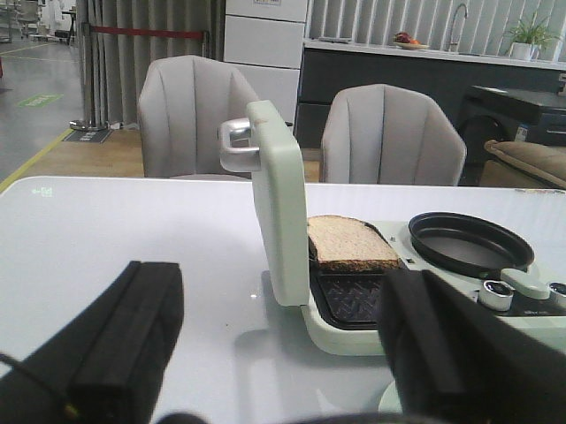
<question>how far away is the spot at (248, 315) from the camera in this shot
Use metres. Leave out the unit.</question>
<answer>0.528</answer>
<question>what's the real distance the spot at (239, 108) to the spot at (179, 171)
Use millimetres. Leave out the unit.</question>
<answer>350</answer>
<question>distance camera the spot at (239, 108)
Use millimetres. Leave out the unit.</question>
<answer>1711</answer>
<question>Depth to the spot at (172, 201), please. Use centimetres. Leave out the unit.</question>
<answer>81.2</answer>
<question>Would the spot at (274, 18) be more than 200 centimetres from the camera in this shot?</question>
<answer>yep</answer>
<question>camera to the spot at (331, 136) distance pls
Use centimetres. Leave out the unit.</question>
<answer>136.1</answer>
